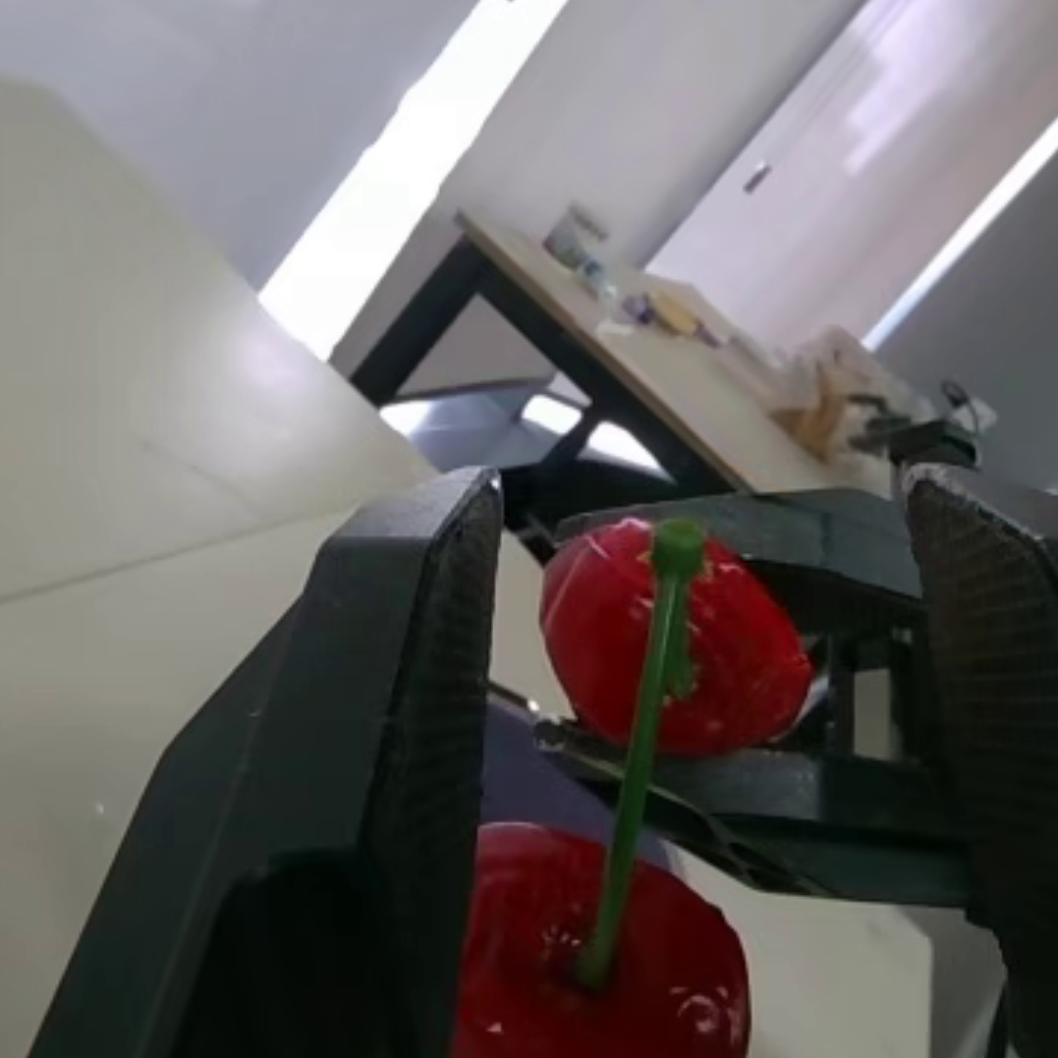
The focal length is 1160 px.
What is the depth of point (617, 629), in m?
0.112
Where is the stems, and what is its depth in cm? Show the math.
Position in the image: (640, 744)
Opposite edges: (601, 988), (688, 521)
Size in pixels = √((688 - 601)² + (988 - 521)²) = 475 px
Physical size ≈ 4.1 cm
Distance from the camera = focal length · physical size / size in pixels = 1160 · 4.1 / 475 = 10.0 cm
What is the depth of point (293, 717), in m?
0.063
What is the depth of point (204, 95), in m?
1.081
